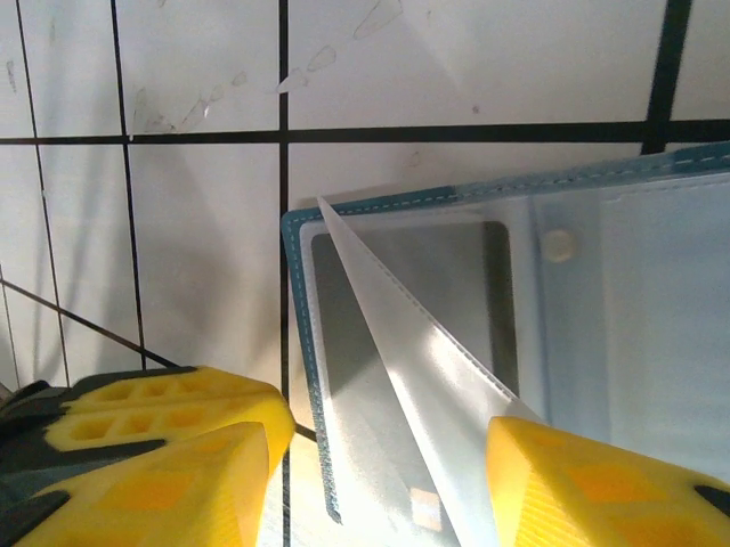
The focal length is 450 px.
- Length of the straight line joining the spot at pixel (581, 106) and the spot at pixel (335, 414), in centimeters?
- About 10.1 cm, straight-line.
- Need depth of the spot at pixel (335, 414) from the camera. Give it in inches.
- The depth is 5.2 in.
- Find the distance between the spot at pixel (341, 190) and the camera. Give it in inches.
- Close to 5.1 in.
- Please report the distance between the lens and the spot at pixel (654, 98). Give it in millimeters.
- Roughly 83 mm.
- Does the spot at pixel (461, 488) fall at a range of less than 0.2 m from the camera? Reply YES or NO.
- YES
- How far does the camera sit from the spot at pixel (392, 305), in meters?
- It's about 0.112 m away.
